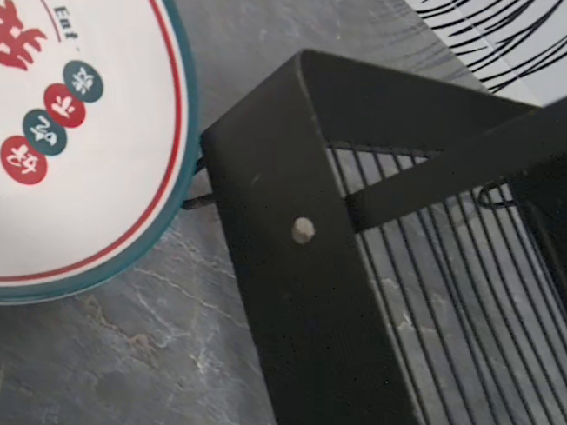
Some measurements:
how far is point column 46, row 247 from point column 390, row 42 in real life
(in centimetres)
34.4 centimetres
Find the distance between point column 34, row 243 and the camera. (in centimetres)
17.8 centimetres
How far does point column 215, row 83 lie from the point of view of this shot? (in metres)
0.304 metres
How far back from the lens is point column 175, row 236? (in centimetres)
24.4 centimetres
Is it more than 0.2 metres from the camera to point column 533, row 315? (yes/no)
yes
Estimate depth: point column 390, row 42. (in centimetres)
46.9 centimetres
